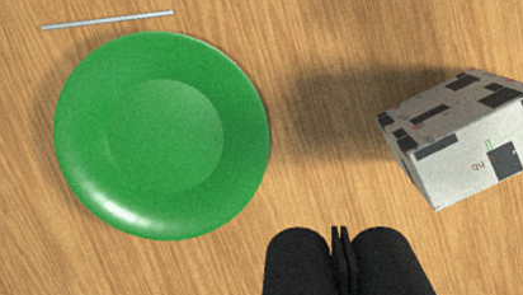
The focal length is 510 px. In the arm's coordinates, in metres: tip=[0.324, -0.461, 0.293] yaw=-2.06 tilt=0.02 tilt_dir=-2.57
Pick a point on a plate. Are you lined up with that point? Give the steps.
Plate: pixel (161, 136)
Going straight down, the gripper lands at: (299, 94)
Error right in the picture ≈ -0.092 m
Error up in the picture ≈ -0.027 m
Picture right, in the arm's axes = (cos(yaw), sin(yaw)) = (cos(-2.06), sin(-2.06)) = (-0.470, -0.883)
Picture up, in the arm's axes = (-sin(yaw), cos(yaw)) = (0.883, -0.470)
Move = error right * picture right + error up * picture up = -0.092 * (-0.470, -0.883) + (-0.027) * (0.883, -0.470) = (0.019, 0.094) m
Target = tip + move = (0.324, -0.461) + (0.019, 0.094) = (0.343, -0.367) m
Length of the move = sqrt(0.019^2 + 0.094^2) = 0.096 m
Lined up (within 0.02 m)? 0.096 >= 0.02, so no
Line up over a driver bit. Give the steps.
Driver bit: pixel (107, 19)
Going straight down, the gripper lands at: (299, 94)
Error right in the picture ≈ -0.122 m
Error up in the picture ≈ 0.050 m
Picture right, in the arm's axes = (cos(yaw), sin(yaw)) = (cos(-2.06), sin(-2.06)) = (-0.470, -0.883)
Picture up, in the arm's axes = (-sin(yaw), cos(yaw)) = (0.883, -0.470)
Move = error right * picture right + error up * picture up = -0.122 * (-0.470, -0.883) + 0.050 * (0.883, -0.470) = (0.101, 0.084) m
Target = tip + move = (0.324, -0.461) + (0.101, 0.084) = (0.425, -0.377) m
Length of the move = sqrt(0.101^2 + 0.084^2) = 0.131 m
Lined up to begin with (within 0.02 m)? 0.131 >= 0.02, so no
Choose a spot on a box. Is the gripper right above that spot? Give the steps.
Box: pixel (470, 135)
Going straight down, the gripper lands at: (299, 94)
Error right in the picture ≈ 0.081 m
Error up in the picture ≈ -0.007 m
Picture right, in the arm's axes = (cos(yaw), sin(yaw)) = (cos(-2.06), sin(-2.06)) = (-0.470, -0.883)
Picture up, in the arm's axes = (-sin(yaw), cos(yaw)) = (0.883, -0.470)
Move = error right * picture right + error up * picture up = 0.081 * (-0.470, -0.883) + (-0.007) * (0.883, -0.470) = (-0.044, -0.068) m
Target = tip + move = (0.324, -0.461) + (-0.044, -0.068) = (0.280, -0.529) m
Length of the move = sqrt((-0.044)^2 + (-0.068)^2) = 0.081 m
Lined up (within 0.02 m)? 0.081 >= 0.02, so no
